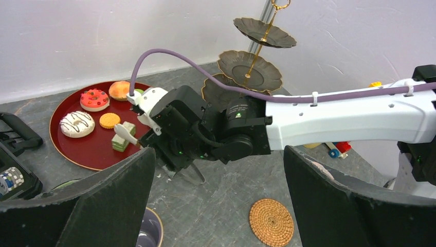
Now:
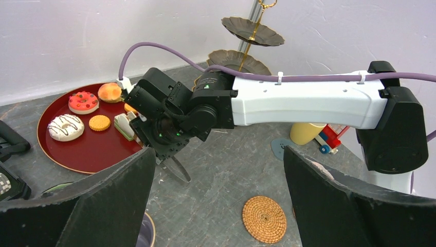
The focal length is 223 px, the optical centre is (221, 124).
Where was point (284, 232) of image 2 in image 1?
[291, 236]
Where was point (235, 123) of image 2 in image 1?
moved
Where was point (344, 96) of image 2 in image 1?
moved
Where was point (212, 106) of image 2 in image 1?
moved
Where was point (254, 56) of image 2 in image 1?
[265, 57]
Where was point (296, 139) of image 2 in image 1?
hidden
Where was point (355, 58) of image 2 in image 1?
[368, 62]
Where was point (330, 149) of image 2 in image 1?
[340, 153]
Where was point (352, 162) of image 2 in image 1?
[362, 167]
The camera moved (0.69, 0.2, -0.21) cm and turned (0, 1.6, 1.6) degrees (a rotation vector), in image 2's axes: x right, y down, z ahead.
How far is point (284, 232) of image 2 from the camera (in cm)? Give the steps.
Match in image 1: (291, 236)
Lens distortion: small
Corrected for the turn = (291, 236) rotated by (0, -1.6, -1.6) degrees = (287, 233)
Parallax in x = 287 − 284 = 3 px, too small to triangulate
Estimated depth ≈ 49.6 cm
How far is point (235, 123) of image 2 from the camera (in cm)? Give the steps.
Match in image 1: it moved, so can't triangulate
Estimated depth ≈ 30.5 cm
